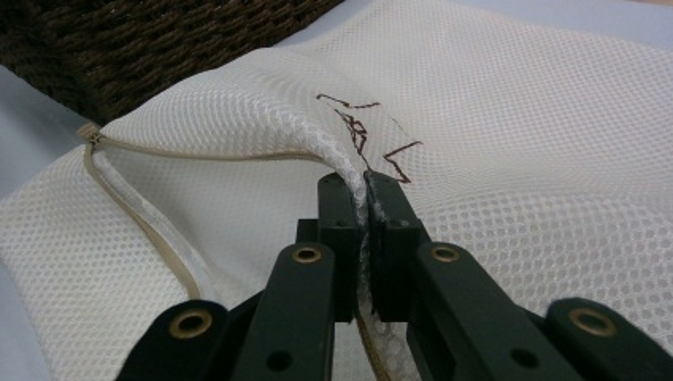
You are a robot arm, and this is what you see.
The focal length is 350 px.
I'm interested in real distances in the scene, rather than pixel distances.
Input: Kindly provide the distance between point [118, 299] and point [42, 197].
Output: Roughly 2.9 inches.
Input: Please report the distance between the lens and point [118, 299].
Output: Roughly 5.9 inches.
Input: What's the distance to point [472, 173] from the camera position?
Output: Roughly 7.2 inches.
